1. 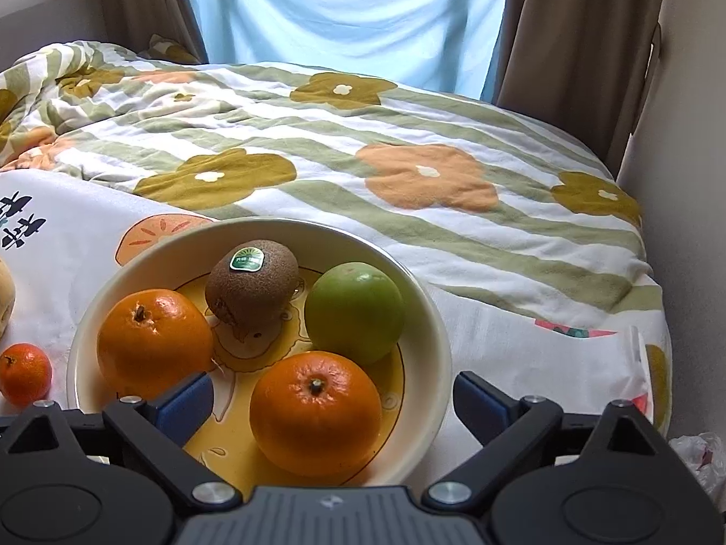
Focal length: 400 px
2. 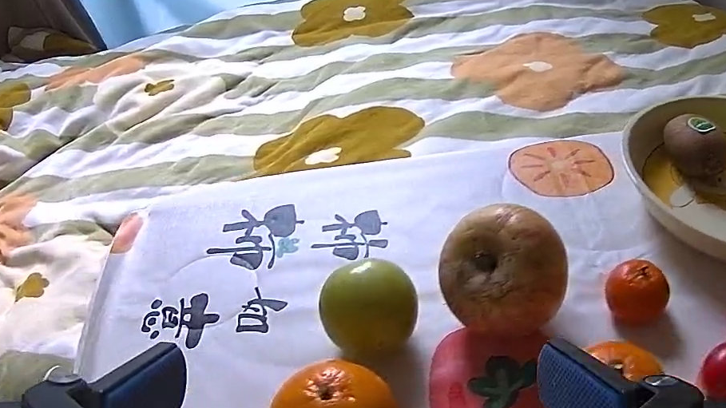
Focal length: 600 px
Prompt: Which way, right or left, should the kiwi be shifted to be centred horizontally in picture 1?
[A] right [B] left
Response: A

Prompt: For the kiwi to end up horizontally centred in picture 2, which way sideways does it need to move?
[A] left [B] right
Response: A

